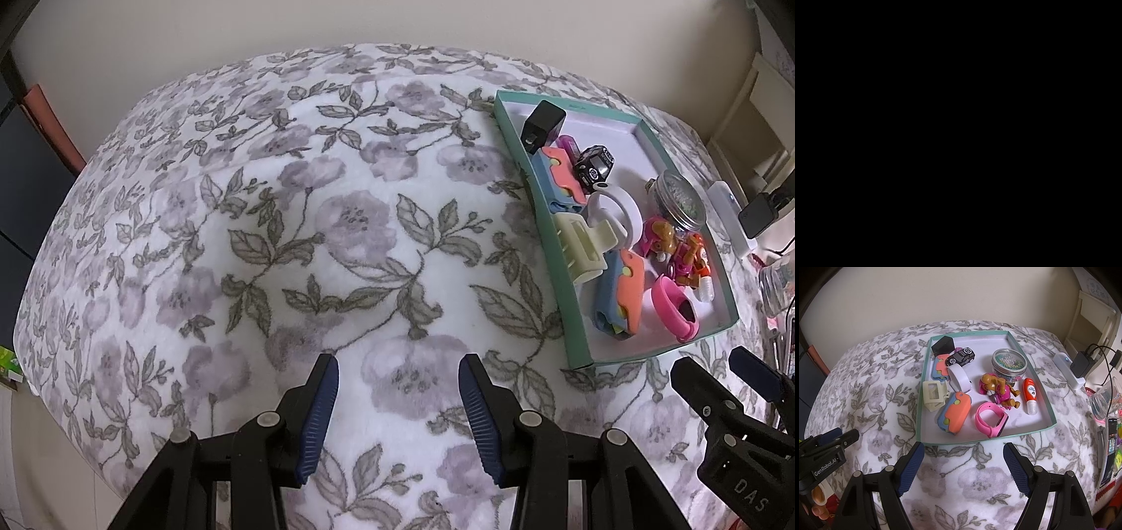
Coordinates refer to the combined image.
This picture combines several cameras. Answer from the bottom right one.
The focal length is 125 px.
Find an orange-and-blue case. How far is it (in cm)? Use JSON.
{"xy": [954, 413], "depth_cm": 19.5}
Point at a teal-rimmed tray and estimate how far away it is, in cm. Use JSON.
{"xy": [1038, 385], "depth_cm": 20.9}
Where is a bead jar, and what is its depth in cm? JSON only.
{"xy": [1008, 364], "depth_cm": 20.4}
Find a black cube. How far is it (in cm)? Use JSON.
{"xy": [943, 345], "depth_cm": 26.2}
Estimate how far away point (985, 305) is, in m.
0.35
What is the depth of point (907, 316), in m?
0.40
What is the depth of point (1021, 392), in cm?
22.6
